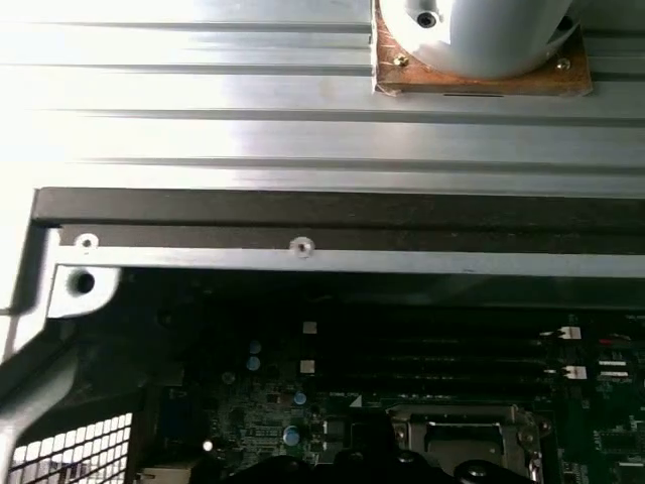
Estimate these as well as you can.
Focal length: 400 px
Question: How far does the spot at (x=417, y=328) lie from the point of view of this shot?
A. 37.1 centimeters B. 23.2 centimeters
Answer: B

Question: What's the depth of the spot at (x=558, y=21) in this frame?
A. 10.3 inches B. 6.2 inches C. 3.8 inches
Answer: A

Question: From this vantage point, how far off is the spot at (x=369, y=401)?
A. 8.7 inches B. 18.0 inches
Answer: A

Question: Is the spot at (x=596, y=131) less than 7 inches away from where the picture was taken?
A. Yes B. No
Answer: B

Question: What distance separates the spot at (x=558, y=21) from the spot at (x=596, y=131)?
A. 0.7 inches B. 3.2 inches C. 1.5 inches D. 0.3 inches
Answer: B

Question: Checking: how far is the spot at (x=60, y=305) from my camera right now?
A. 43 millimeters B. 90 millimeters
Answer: B

